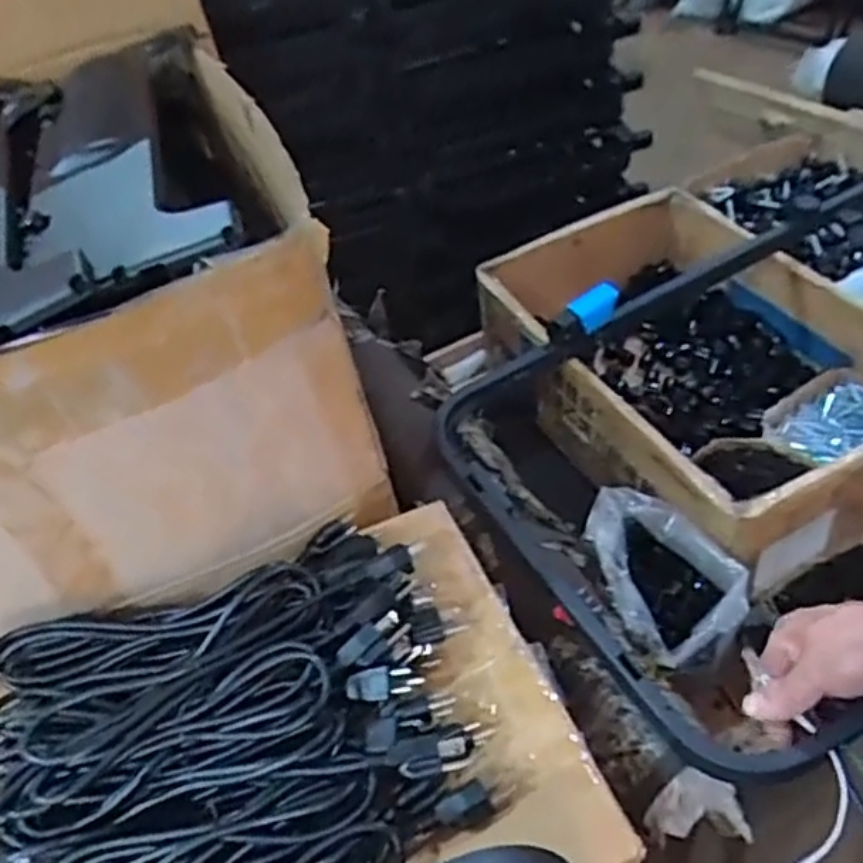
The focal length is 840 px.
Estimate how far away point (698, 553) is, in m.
0.79
